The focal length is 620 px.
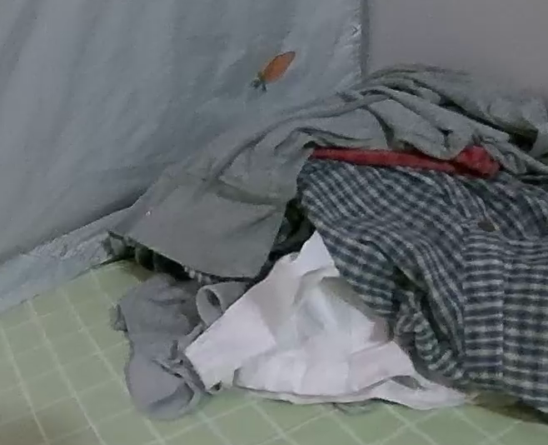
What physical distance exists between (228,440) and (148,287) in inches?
8.35

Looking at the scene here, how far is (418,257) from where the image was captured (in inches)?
17.53

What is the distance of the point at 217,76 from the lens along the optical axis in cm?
71.3

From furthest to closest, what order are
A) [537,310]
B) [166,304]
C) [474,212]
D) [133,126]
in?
[133,126] > [166,304] > [474,212] > [537,310]

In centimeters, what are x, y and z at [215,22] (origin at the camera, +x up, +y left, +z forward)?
(23.3, 7.0, 68.9)

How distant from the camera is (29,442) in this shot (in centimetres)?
44.0

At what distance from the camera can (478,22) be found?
0.638 metres

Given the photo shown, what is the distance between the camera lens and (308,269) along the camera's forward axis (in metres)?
0.442

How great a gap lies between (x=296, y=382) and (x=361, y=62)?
0.507 meters

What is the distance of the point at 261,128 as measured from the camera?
527mm

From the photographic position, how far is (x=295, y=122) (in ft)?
1.658

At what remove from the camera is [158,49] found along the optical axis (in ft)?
2.156

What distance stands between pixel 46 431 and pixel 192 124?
0.390 metres

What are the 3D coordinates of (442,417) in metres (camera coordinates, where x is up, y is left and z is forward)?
(-0.143, -0.126, 0.433)

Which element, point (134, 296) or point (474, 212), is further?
point (134, 296)

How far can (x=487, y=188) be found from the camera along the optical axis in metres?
0.518

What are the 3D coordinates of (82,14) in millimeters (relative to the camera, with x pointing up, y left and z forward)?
(220, 197, 593)

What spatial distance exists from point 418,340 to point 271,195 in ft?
0.520

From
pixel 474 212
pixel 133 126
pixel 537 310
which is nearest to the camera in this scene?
pixel 537 310

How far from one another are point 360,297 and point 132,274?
1.010 feet

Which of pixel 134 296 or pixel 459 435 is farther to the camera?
pixel 134 296

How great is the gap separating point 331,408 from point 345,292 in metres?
0.090

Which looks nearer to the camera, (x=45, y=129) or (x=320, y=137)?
(x=320, y=137)
